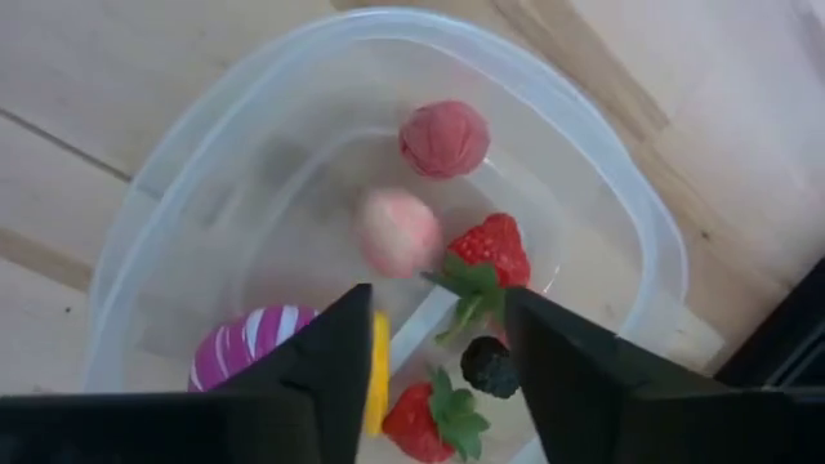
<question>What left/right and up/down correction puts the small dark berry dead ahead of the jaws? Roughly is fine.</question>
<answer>Right by 0.02 m, down by 0.06 m</answer>
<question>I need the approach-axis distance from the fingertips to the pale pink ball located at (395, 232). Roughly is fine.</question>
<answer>0.04 m</answer>
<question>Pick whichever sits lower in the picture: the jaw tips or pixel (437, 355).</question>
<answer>Pixel (437, 355)</answer>
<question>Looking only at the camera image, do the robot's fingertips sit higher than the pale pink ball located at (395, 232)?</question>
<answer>No</answer>
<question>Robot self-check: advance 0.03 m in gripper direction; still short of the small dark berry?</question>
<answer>Yes</answer>
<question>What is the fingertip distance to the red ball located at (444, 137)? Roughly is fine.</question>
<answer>0.06 m</answer>
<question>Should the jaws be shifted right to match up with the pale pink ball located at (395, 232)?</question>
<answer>No</answer>
